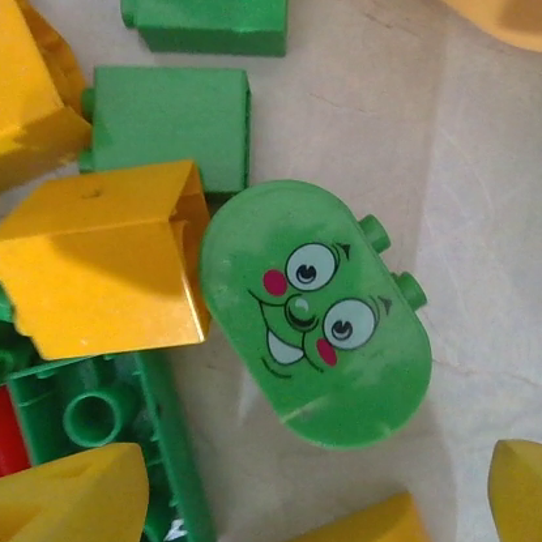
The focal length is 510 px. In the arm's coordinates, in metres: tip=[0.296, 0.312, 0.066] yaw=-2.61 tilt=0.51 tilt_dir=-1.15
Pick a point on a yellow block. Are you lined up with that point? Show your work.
Yellow block: pixel (99, 261)
Where the gripper would land: (311, 440)
Error right in the image ≈ -0.042 m
Error up in the image ≈ 0.039 m
Image right, in the arm's axes = (cos(yaw), sin(yaw)) = (cos(-2.61), sin(-2.61)) = (-0.862, -0.507)
Image up, in the arm's axes = (-sin(yaw), cos(yaw)) = (0.507, -0.862)
Move = error right · image right + error up · image up = -0.042 · (-0.862, -0.507) + 0.039 · (0.507, -0.862) = (0.056, -0.012) m
Target = tip + move = (0.296, 0.312) + (0.056, -0.012) = (0.352, 0.300) m
Length of the move = √(0.056² + (-0.012)²) = 0.057 m
Lined up (within 0.02 m)? 0.057 ≥ 0.02, so no
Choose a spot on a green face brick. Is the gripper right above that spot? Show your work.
Green face brick: pixel (318, 315)
Where the gripper would land: (311, 440)
Error right in the image ≈ 0.001 m
Error up in the image ≈ 0.028 m
Image right, in the arm's axes = (cos(yaw), sin(yaw)) = (cos(-2.61), sin(-2.61)) = (-0.862, -0.507)
Image up, in the arm's axes = (-sin(yaw), cos(yaw)) = (0.507, -0.862)
Move = error right · image right + error up · image up = 0.001 · (-0.862, -0.507) + 0.028 · (0.507, -0.862) = (0.013, -0.025) m
Target = tip + move = (0.296, 0.312) + (0.013, -0.025) = (0.309, 0.287) m
Length of the move = √(0.013² + (-0.025)²) = 0.028 m
Lined up (within 0.02 m)? 0.028 ≥ 0.02, so no
